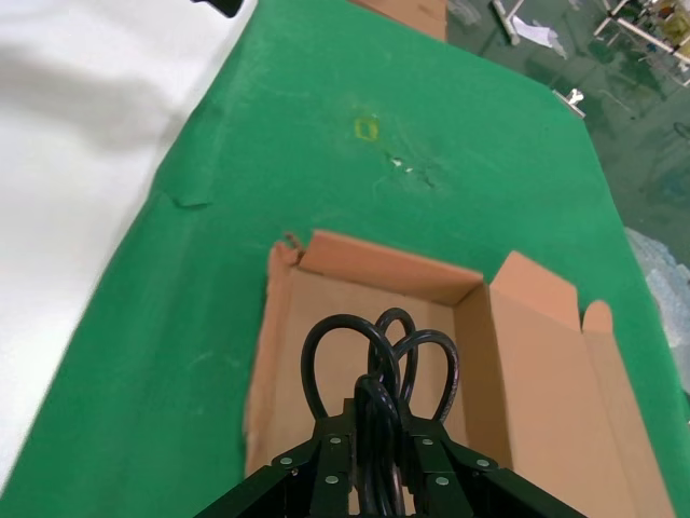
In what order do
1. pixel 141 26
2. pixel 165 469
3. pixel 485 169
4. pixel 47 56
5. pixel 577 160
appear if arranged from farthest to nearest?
pixel 577 160, pixel 485 169, pixel 141 26, pixel 47 56, pixel 165 469

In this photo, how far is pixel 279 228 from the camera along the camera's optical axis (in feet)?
1.374

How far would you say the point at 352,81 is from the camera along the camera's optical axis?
58.9 cm

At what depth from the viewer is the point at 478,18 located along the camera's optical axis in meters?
2.978

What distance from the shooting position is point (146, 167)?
0.407 m

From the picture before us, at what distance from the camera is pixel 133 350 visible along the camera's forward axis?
311 mm

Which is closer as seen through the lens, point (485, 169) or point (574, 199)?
point (485, 169)

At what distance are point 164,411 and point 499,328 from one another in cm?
28.9

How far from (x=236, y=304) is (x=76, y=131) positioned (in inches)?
9.18

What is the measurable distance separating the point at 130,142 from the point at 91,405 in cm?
25.4

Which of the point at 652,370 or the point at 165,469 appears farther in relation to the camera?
the point at 652,370

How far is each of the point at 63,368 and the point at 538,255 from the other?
20.48 inches

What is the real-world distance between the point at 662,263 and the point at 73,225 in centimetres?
256.7

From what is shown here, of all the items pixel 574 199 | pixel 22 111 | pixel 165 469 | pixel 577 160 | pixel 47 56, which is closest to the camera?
pixel 165 469

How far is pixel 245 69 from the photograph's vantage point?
48.7 centimetres

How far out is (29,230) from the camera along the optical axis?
0.337 meters

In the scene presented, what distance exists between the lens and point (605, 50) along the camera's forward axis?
12.016 feet

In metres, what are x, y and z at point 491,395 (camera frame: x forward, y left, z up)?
(0.366, -0.125, -0.116)

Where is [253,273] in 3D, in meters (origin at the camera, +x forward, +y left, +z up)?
(0.382, 0.084, -0.011)

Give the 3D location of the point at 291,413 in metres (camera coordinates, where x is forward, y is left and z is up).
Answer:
(0.330, 0.044, -0.119)

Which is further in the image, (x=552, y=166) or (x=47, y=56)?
(x=552, y=166)

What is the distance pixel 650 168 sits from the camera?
2804mm

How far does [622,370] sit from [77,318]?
56.1 centimetres
